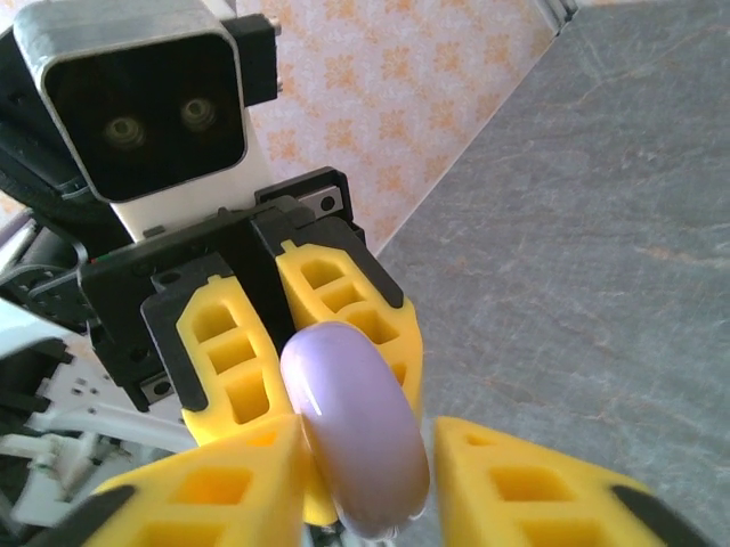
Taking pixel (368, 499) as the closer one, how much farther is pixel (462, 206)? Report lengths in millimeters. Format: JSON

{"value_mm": 586}

